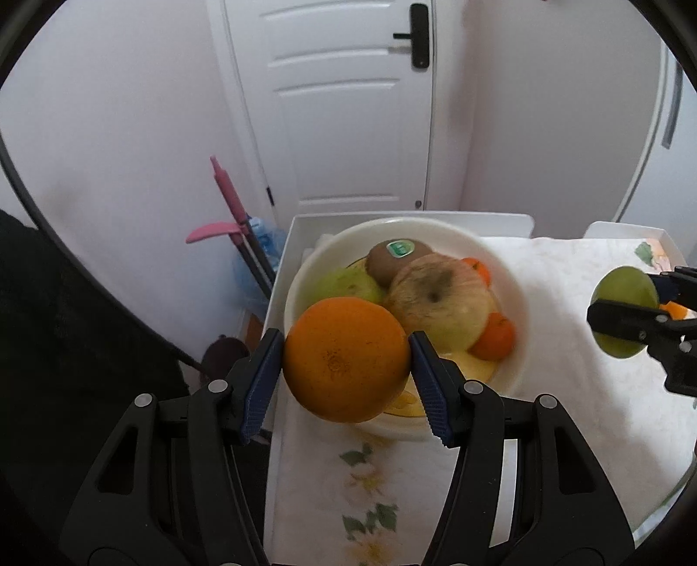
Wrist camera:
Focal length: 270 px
(1) how far is it the spot at pixel 268,244 to the spot at pixel 126,230
(Unit: cm)
Solution: roughly 42.5 centimetres
(2) am i right that the spot at pixel 245,150 is further from camera than the spot at pixel 461,80
Reply YES or NO.
Solution: YES
(3) If I'm looking through this camera, how far away is the spot at pixel 126,230? (Unit: cm)
Solution: roughly 45.9 centimetres
(4) Give me the range from the camera to the spot at pixel 200,362. (Unit: cm)
Solution: roughly 73.1 centimetres
(5) Are the camera and the spot at pixel 528,181 separated by more than 100 centimetres? Reply YES or NO.
Solution: NO
(6) Using depth, how far is the spot at pixel 528,181 from the spot at pixel 461,80? (Unit: cm)
Solution: roughly 50.1 centimetres
(7) how far away is the spot at pixel 268,244 from the camera in this shot
(Unit: cm)
Solution: roughly 79.0 centimetres
(8) Quick one: depth of the spot at pixel 331,348? (Unit: cm)
Solution: roughly 9.6 centimetres
